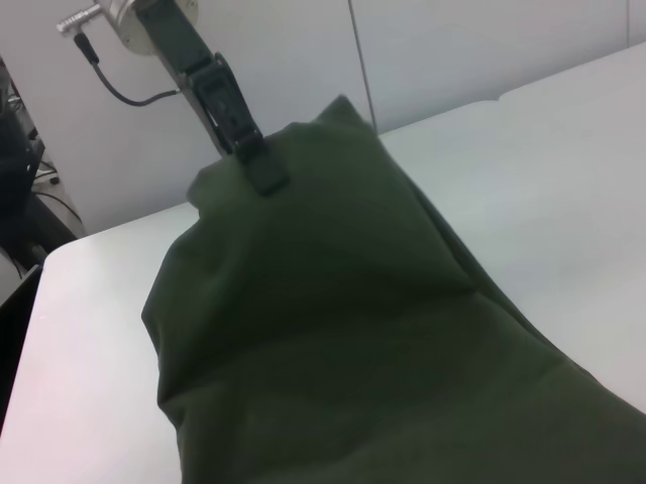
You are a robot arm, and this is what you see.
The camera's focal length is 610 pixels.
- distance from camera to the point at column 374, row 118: 81.5 centimeters
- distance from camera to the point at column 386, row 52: 78.3 centimeters
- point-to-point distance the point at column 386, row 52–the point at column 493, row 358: 51.6 centimeters
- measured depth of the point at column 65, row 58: 68.9 centimeters
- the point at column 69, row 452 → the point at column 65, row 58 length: 45.8 centimeters
